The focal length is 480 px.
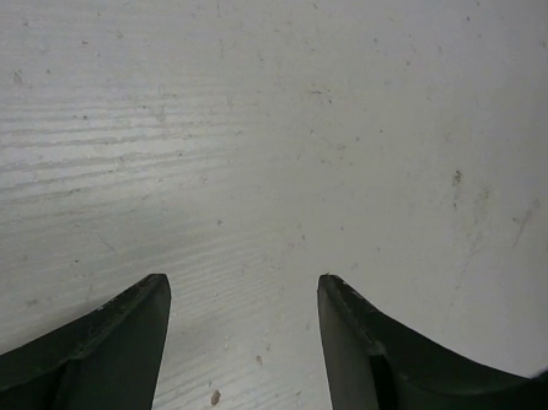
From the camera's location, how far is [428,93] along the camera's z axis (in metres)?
0.290

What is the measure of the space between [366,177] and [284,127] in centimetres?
5.6

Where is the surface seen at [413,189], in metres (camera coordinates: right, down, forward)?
(0.078, -0.008, 0.272)

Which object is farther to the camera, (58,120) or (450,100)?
(450,100)

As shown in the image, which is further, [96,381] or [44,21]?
[44,21]

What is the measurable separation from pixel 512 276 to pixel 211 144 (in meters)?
0.241

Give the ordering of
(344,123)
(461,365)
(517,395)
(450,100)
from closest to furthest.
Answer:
(517,395) → (461,365) → (344,123) → (450,100)

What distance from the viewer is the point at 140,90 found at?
18.1 cm

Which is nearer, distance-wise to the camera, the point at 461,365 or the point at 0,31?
the point at 461,365

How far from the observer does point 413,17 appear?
28.9cm

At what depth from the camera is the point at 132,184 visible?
17.4 centimetres

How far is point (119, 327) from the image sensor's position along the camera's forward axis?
10.0 centimetres

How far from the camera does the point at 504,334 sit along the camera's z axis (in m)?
0.315

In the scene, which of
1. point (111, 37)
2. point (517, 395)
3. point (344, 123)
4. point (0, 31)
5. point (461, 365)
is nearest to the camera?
point (517, 395)

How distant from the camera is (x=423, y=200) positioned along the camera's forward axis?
277 millimetres

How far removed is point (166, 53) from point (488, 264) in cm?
23.8

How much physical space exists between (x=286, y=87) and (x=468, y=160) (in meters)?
0.147

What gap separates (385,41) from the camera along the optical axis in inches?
10.66

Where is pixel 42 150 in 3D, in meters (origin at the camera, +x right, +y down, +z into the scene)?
(-0.077, -0.018, 0.157)

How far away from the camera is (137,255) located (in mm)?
172

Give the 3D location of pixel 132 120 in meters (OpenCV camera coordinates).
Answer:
(-0.053, -0.031, 0.177)

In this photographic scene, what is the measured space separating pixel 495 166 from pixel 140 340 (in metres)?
0.285

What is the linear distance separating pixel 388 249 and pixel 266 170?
0.087 meters
